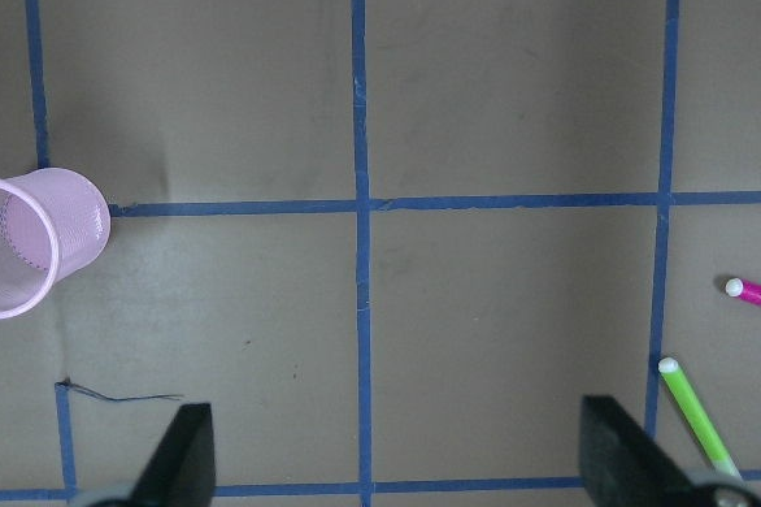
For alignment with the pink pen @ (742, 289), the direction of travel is right.
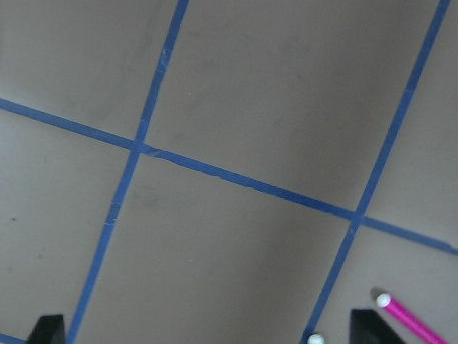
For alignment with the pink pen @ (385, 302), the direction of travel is right.
